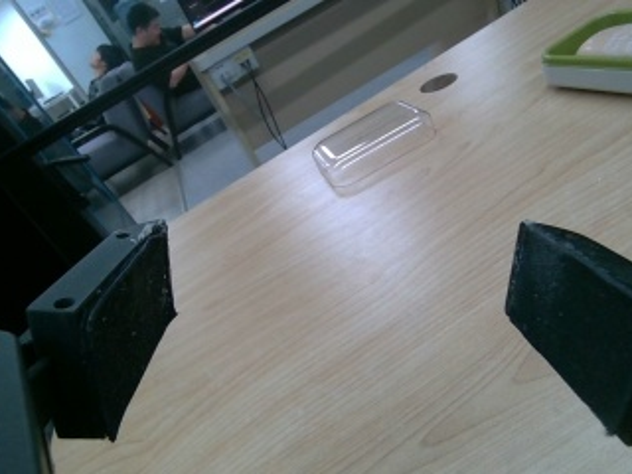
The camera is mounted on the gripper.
[request] Taking the point at (455, 239) as the reference, how far behind it is the point at (303, 85) in depth, in centimetres?
[reply] about 120.2 cm
[request] Taking the point at (370, 210) as the reference, how far behind it is the point at (83, 143) in depth, in centimetres?
[reply] about 238.9 cm
[request] Taking the point at (362, 188) as the reference, how far behind it is the point at (441, 76) in depth, in centimetres?
[reply] about 13.8 cm
[request] Roughly how far is the point at (83, 143) from the point at (441, 76) in the actual scene, in centimetres?
[reply] about 284.7 cm
[request] Estimate the true distance between the point at (194, 218) and the point at (303, 85). Answer in centimetres.
[reply] about 107.8 cm
[request] The point at (362, 188) and the point at (370, 210): distance, in centimetres?
[reply] about 4.6 cm
[request] Can you tell how far the point at (194, 218) is from the camera, in centimetres?
[reply] about 60.9 cm
